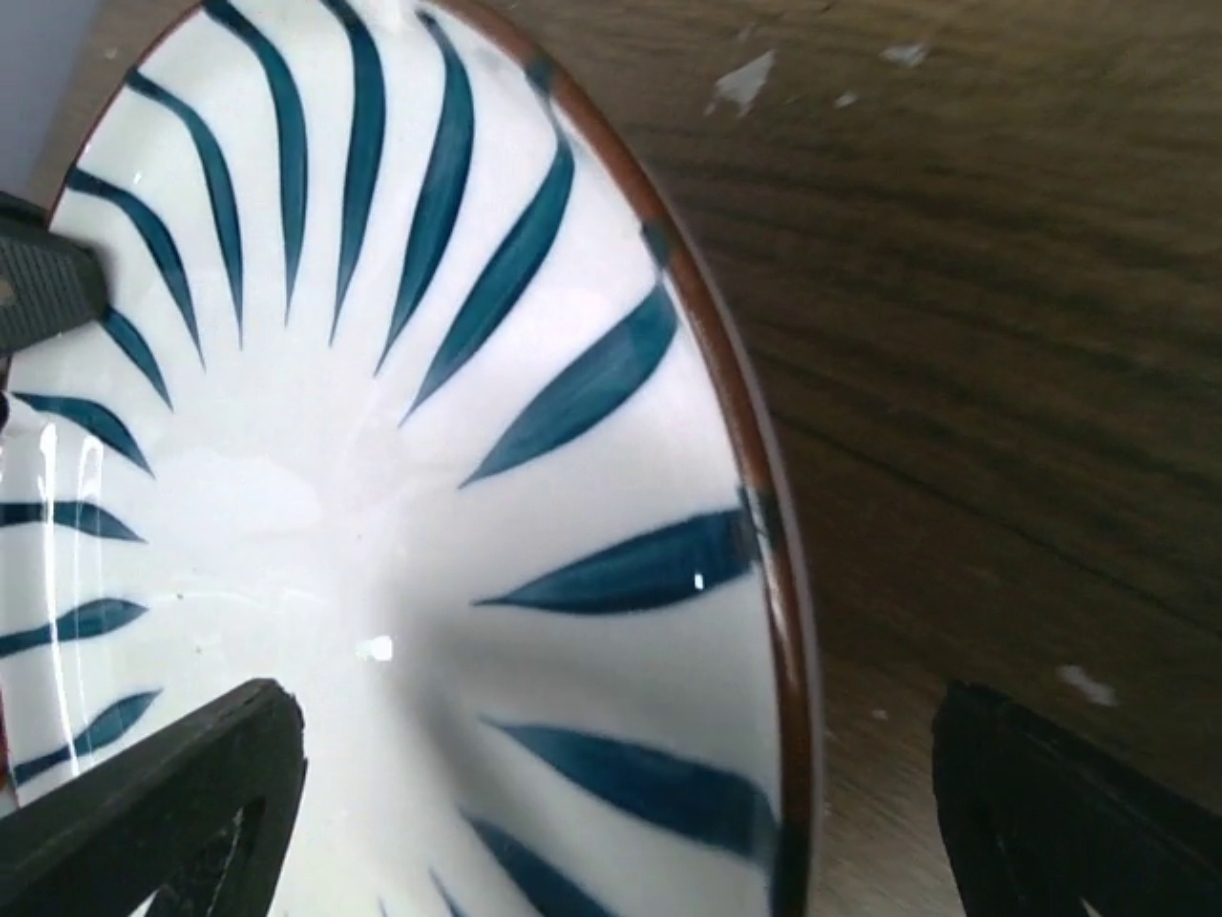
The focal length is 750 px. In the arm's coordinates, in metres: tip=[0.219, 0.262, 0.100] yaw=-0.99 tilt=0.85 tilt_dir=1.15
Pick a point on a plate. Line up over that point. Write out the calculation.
Plate: pixel (401, 444)
Where the gripper would land: (619, 727)
Offset right in the picture ≈ -0.028 m
Offset up in the picture ≈ 0.038 m
Picture right, in the arm's axes = (cos(yaw), sin(yaw)) = (cos(-0.99), sin(-0.99)) = (0.549, -0.836)
Picture up, in the arm's axes = (-sin(yaw), cos(yaw)) = (0.836, 0.549)
Move = offset right × picture right + offset up × picture up = -0.028 × (0.549, -0.836) + 0.038 × (0.836, 0.549) = (0.016, 0.044) m
Target = tip + move = (0.219, 0.262) + (0.016, 0.044) = (0.235, 0.306) m
Distance to move = √(0.016² + 0.044²) = 0.047 m
Already lined up (within 0.02 m)? 0.047 ≥ 0.02, so no
